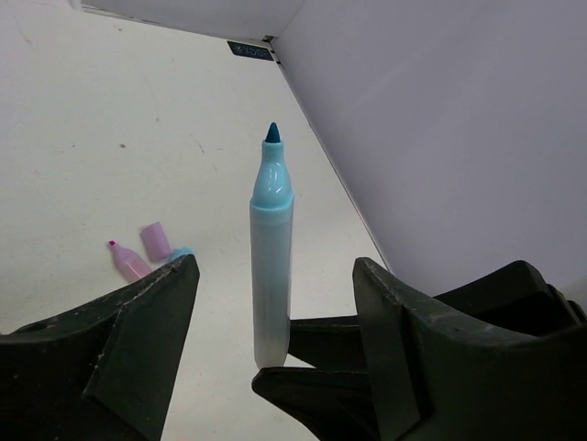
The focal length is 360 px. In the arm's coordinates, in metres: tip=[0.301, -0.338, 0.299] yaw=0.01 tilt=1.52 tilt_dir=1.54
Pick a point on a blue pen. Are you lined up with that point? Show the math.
Blue pen: at (271, 201)
Where the gripper would land, going straight down: (96, 379)
Error right in the image ≈ -0.022 m, ignoring height (the point only appears right of the landing spot because of the viewpoint)
Error up in the image ≈ 0.003 m
Image right, in the arm's axes = (cos(yaw), sin(yaw)) = (cos(0.01), sin(0.01)) = (1.000, 0.010)
Image up, in the arm's axes = (-sin(yaw), cos(yaw)) = (-0.010, 1.000)
Move = error right × image right + error up × image up = -0.022 × (1.000, 0.010) + 0.003 × (-0.010, 1.000) = (-0.022, 0.003) m
Goal = tip + move = (0.301, -0.338) + (-0.022, 0.003) = (0.279, -0.335) m
Distance to move = √((-0.022)² + 0.003²) = 0.022 m
Lined up (within 0.02 m)? 0.022 ≥ 0.02, so no
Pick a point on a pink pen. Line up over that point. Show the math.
Pink pen: at (129, 262)
Where the gripper would land, going straight down: (96, 379)
Error right in the image ≈ -0.004 m
Error up in the image ≈ 0.114 m
Image right, in the arm's axes = (cos(yaw), sin(yaw)) = (cos(0.01), sin(0.01)) = (1.000, 0.010)
Image up, in the arm's axes = (-sin(yaw), cos(yaw)) = (-0.010, 1.000)
Move = error right × image right + error up × image up = -0.004 × (1.000, 0.010) + 0.114 × (-0.010, 1.000) = (-0.005, 0.114) m
Goal = tip + move = (0.301, -0.338) + (-0.005, 0.114) = (0.296, -0.224) m
Distance to move = √((-0.005)² + 0.114²) = 0.114 m
Lined up already (within 0.02 m)? 0.114 ≥ 0.02, so no
